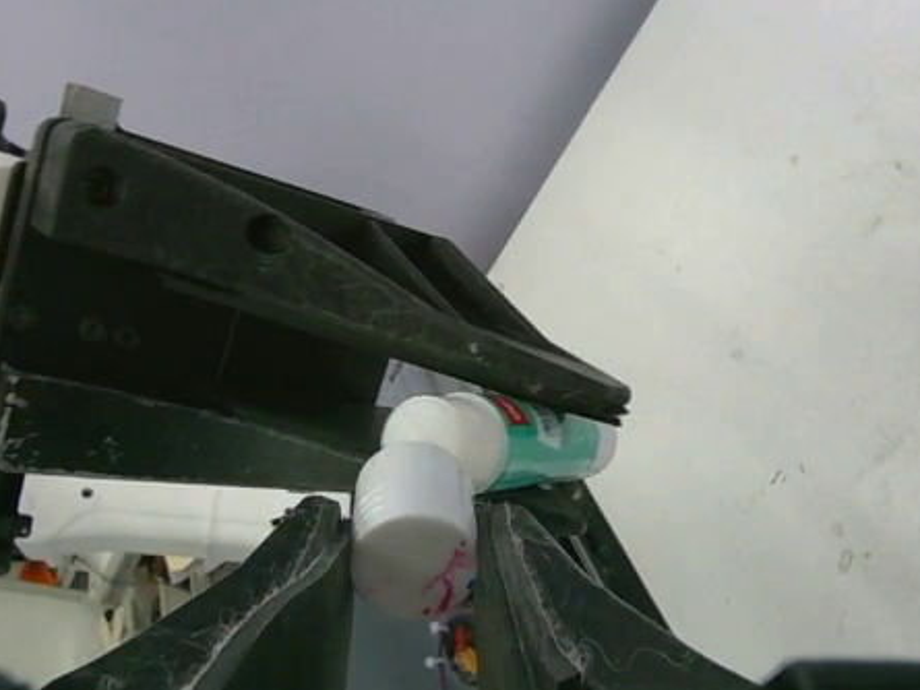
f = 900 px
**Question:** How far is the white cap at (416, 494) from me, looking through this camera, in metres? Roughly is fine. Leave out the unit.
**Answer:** 0.13

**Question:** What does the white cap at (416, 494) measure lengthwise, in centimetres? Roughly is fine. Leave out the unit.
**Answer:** 3

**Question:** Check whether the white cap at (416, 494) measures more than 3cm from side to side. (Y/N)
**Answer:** N.

